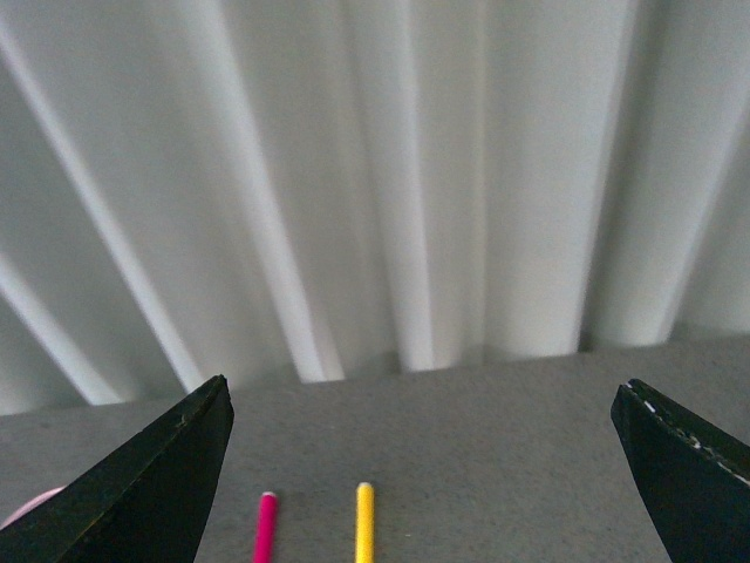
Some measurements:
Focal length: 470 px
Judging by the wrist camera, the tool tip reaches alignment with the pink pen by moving down.
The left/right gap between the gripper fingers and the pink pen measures 120 mm to the left.
